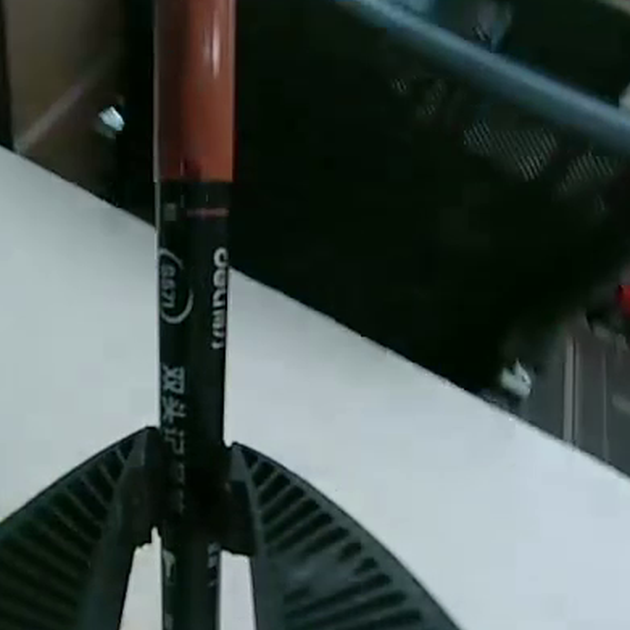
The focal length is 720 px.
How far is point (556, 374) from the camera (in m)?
1.757
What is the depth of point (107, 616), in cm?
9.8
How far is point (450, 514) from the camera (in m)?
0.429
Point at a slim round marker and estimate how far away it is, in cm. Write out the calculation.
Location: (194, 192)
Opposite edges: (158, 336), (226, 336)
Span in pixels = 226 − 158 = 68 px
True span ≈ 1.2 cm
Distance from the camera = focal length × true span ÷ span in pixels = 720 × 1.2 ÷ 68 = 12.7 cm
